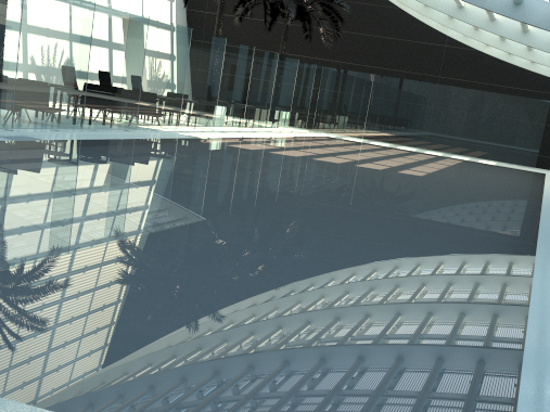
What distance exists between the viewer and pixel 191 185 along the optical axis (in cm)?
1364

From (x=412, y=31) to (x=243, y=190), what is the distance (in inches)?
1110

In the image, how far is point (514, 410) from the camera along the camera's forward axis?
5.18 meters

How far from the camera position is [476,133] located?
128ft

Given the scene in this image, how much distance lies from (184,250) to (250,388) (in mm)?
3732

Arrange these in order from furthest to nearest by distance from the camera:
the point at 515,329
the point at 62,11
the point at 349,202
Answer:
the point at 62,11 → the point at 349,202 → the point at 515,329

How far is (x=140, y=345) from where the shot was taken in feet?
17.3

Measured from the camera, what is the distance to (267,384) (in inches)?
194

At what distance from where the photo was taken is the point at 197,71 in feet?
87.8

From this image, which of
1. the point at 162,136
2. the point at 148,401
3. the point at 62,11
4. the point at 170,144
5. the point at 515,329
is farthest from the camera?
the point at 162,136

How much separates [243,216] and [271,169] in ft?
24.1

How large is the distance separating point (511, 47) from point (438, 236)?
22584 mm

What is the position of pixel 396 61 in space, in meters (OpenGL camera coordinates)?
(5.06, 5.95, -41.08)

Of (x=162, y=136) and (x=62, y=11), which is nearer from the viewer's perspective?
(x=62, y=11)

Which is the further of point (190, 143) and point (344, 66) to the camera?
point (344, 66)

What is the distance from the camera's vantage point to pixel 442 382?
217 inches

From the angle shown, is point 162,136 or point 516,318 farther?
point 162,136

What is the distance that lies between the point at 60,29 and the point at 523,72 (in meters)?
25.1

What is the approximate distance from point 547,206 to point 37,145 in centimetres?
1074

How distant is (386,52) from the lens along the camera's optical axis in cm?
4116

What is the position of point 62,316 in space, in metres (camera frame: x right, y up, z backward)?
(-1.28, -0.66, -5.62)

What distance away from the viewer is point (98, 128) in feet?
70.2

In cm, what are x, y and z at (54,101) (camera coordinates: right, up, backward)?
(-442, 207, -1933)
